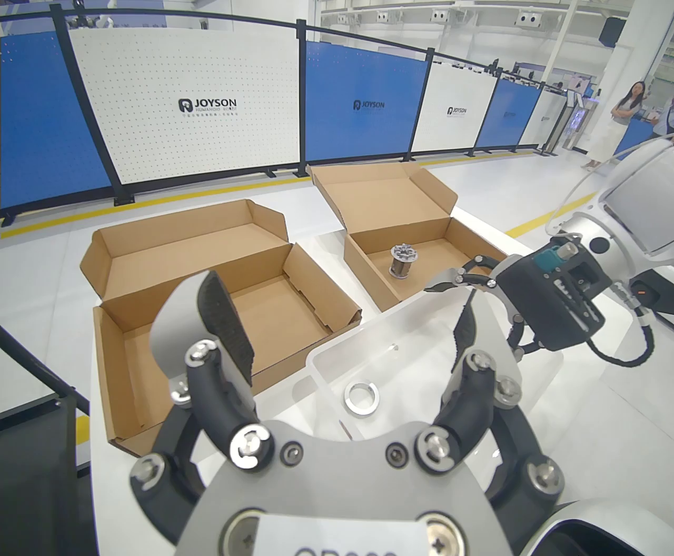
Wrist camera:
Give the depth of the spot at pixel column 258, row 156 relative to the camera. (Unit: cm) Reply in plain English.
In camera coordinates, the spot at pixel column 258, row 156 has a depth of 204.8 cm.

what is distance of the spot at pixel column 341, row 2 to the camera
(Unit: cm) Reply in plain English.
The depth of the spot at pixel column 341, row 2 is 403.0 cm.

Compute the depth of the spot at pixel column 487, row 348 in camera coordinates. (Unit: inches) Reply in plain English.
The spot at pixel column 487, row 348 appears at a camera distance of 3.5 in.

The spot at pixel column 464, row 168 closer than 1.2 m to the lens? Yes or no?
no

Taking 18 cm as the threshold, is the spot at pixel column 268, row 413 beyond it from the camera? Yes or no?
yes

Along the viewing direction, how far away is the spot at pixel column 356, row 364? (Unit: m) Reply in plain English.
The range from the camera to the spot at pixel column 356, row 364 is 0.393 m.

